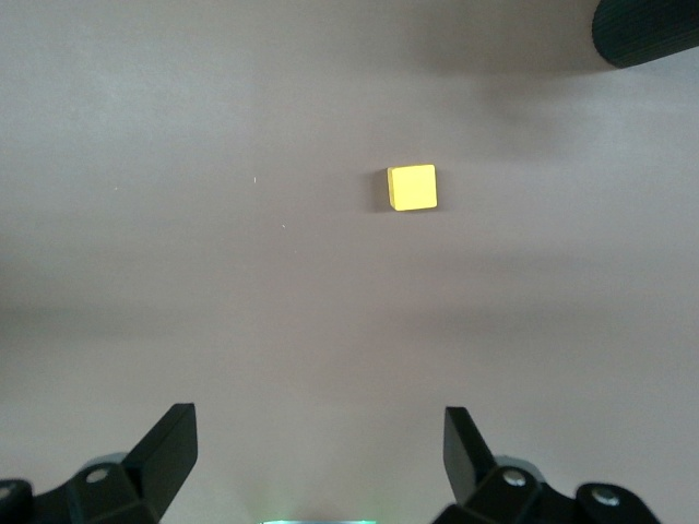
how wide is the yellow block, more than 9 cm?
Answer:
no
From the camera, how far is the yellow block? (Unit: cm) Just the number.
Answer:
49.0
